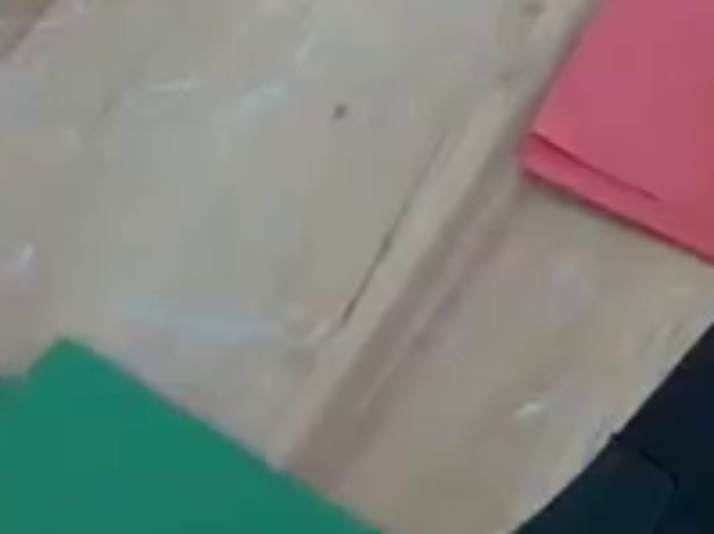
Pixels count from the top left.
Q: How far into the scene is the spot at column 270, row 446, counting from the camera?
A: 21.1 centimeters
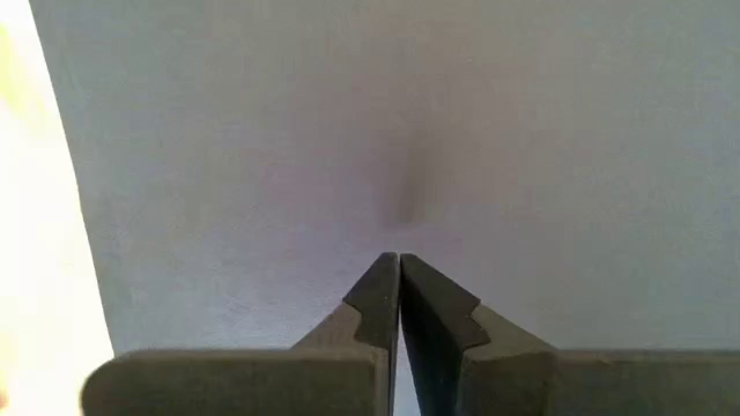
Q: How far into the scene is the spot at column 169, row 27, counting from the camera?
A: 10.2 centimeters
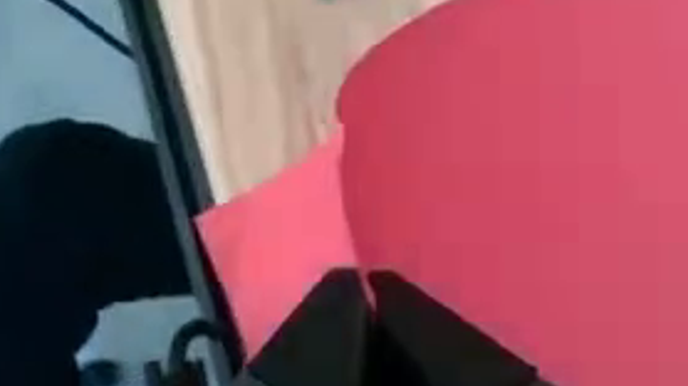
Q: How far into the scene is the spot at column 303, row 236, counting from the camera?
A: 26.3 centimeters
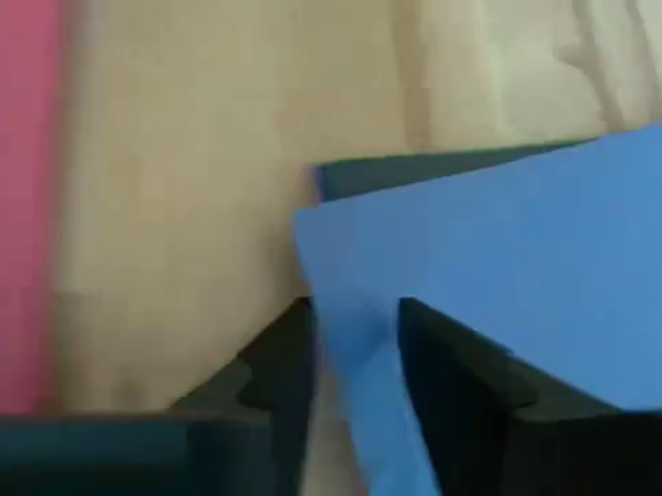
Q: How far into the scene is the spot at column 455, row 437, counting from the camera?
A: 7.3 centimeters
